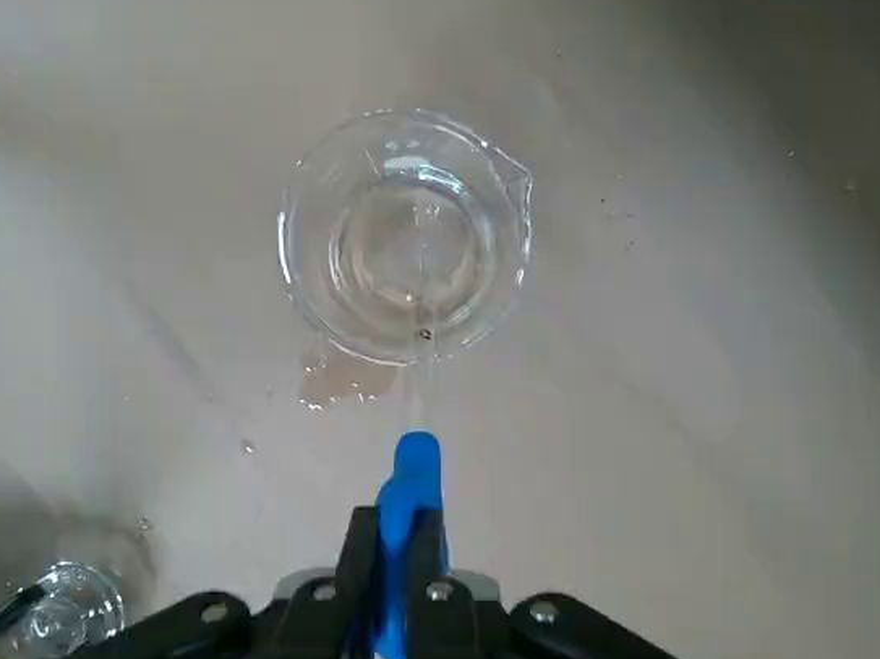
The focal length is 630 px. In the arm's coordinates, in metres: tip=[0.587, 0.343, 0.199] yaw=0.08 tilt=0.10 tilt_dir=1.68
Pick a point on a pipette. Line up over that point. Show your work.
Pipette: at (422, 391)
Going straight down, the gripper lands at: (422, 412)
Offset right in the image ~ 0.000 m
Offset up in the image ~ 0.012 m
Image right, in the arm's axes = (cos(yaw), sin(yaw)) = (cos(0.08), sin(0.08)) = (0.997, 0.080)
Image up, in the arm's axes = (-sin(yaw), cos(yaw)) = (-0.080, 0.997)
Move = offset right * image right + offset up * image up = 0.000 * (0.997, 0.080) + 0.012 * (-0.080, 0.997) = (-0.001, 0.012) m
Goal = tip + move = (0.587, 0.343) + (-0.001, 0.012) = (0.586, 0.355) m
Distance to move = sqrt((-0.001)**2 + 0.012**2) = 0.012 m
Lined up already (within 0.02 m)? 0.012 < 0.02, so yes
